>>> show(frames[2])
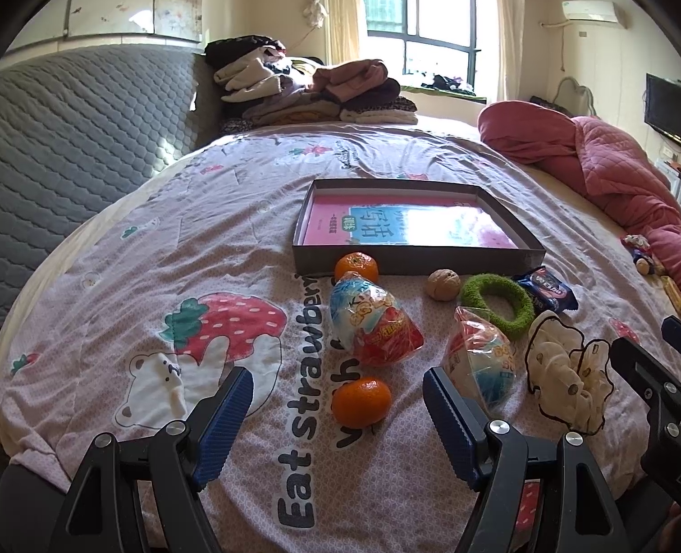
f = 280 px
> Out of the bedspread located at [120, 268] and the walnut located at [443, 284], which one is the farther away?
bedspread
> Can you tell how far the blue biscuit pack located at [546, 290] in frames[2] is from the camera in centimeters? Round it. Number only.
23
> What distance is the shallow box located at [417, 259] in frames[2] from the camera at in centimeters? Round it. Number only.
28
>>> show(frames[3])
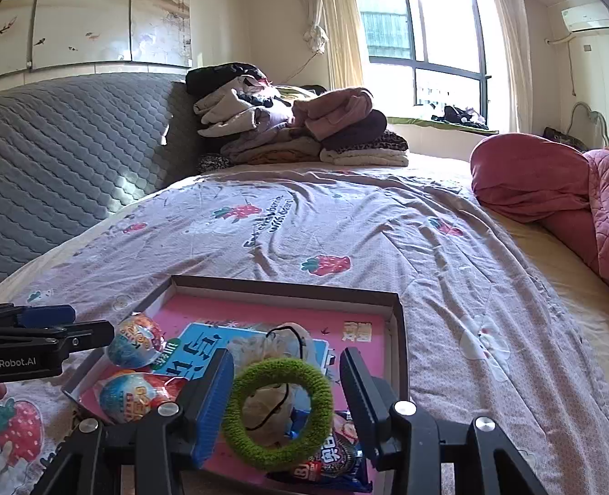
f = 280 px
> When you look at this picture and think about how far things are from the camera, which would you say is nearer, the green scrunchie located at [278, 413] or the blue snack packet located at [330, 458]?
blue snack packet
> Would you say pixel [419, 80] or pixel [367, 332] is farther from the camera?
pixel [419, 80]
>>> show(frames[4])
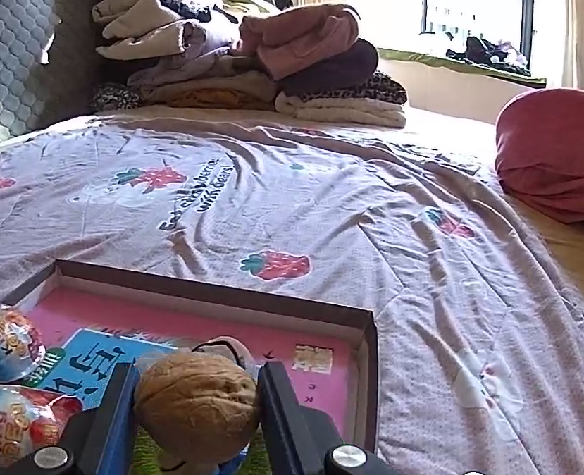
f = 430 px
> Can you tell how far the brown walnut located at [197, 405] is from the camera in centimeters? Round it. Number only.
10
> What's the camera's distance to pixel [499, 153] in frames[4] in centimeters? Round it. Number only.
81
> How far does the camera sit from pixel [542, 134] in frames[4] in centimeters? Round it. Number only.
71
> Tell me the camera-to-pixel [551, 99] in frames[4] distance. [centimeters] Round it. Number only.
70
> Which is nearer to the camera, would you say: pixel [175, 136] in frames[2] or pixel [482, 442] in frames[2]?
pixel [482, 442] in frames[2]
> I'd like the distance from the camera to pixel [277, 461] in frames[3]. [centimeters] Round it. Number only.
13
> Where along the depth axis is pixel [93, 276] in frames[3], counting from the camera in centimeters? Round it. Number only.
42
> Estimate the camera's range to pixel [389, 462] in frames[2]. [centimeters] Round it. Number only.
14
